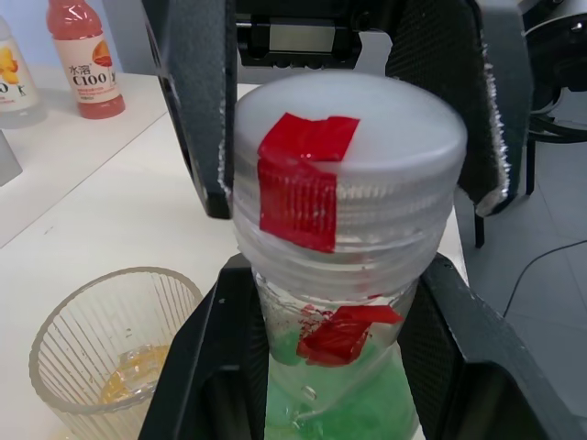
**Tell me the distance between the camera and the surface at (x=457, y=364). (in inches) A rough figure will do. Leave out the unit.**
2

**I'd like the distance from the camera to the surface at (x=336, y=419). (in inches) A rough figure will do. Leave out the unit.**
3

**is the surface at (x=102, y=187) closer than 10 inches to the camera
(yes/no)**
no

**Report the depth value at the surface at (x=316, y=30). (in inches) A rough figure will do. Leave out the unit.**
4

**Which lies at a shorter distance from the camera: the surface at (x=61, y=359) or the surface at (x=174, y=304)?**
surface at (x=61, y=359)

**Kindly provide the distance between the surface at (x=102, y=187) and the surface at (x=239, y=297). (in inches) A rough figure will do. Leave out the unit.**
15

